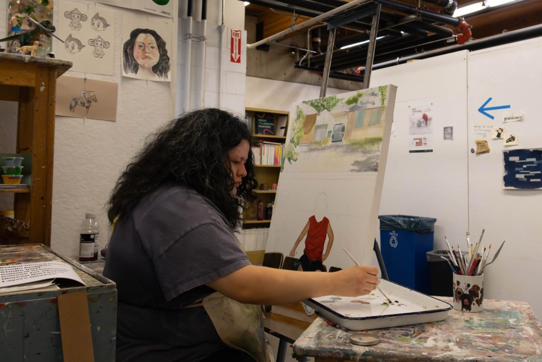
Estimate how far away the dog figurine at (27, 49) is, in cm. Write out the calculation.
Opposite edges: (16, 50), (39, 41)
Physical size ≈ 10.3 cm
Apparent size = √((39 - 16)² + (50 - 41)²) = 25 px
Focal length ≈ 430 px
Depth = focal length · physical size / apparent size = 430 · 10.3 / 25 = 177.2 cm
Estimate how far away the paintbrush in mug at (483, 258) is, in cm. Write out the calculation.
Opposite edges: (489, 243), (480, 274)
Physical size ≈ 10.2 cm
Apparent size = √((489 - 480)² + (274 - 243)²) = 32 px
Depth = focal length · physical size / apparent size = 430 · 10.2 / 32 = 137.1 cm
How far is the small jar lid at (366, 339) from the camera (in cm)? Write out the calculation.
Opposite edges: (349, 339), (379, 339)
Physical size ≈ 7.4 cm
Apparent size = 379 - 349 = 30 px
Depth = focal length · physical size / apparent size = 430 · 7.4 / 30 = 106.1 cm
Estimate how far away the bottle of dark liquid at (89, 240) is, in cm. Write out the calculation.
Opposite edges: (90, 213), (88, 261)
Physical size ≈ 24.0 cm
Apparent size = √((90 - 88)² + (261 - 213)²) = 48 px
Depth = focal length · physical size / apparent size = 430 · 24.0 / 48 = 215.0 cm
